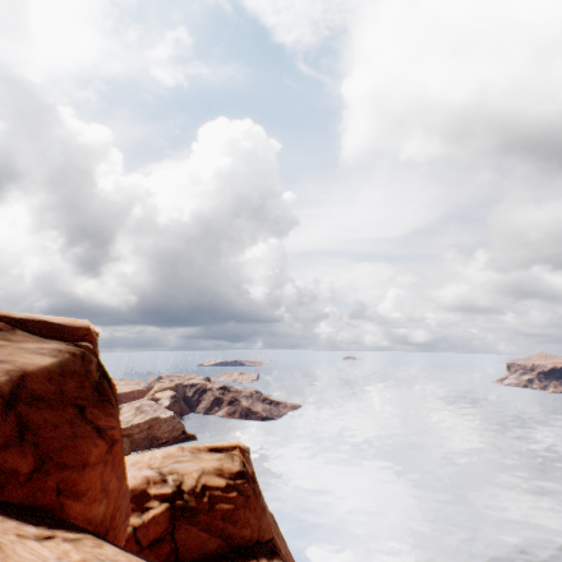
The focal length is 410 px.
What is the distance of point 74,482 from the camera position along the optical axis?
821 centimetres

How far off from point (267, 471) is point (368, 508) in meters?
23.1

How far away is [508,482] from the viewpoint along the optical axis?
70849mm

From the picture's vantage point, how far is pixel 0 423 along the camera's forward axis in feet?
24.5

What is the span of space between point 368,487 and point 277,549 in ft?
169

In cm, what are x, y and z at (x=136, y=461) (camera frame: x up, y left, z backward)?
(-1154, 914, -2482)

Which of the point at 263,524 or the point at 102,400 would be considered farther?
the point at 263,524

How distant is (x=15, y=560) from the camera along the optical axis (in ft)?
16.4

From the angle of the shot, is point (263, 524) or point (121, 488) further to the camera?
point (263, 524)

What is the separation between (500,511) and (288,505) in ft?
107

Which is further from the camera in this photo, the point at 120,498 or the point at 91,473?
the point at 120,498

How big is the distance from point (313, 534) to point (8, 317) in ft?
180

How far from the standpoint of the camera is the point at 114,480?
30.9 ft

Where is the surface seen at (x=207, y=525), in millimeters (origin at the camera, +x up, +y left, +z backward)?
(-13740, 4089, -21489)

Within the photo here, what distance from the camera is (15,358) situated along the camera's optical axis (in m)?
9.23

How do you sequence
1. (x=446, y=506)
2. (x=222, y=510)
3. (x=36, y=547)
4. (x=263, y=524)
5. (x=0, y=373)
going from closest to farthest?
(x=36, y=547) → (x=0, y=373) → (x=222, y=510) → (x=263, y=524) → (x=446, y=506)

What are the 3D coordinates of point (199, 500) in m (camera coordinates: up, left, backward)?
(-12.54, 4.60, -22.04)

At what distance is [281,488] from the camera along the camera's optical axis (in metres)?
68.1

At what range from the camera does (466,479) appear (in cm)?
7207

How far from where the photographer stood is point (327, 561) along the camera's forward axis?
150ft

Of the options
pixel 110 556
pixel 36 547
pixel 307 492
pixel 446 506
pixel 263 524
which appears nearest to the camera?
pixel 36 547

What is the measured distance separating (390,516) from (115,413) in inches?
2383

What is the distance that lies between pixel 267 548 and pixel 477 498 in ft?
186
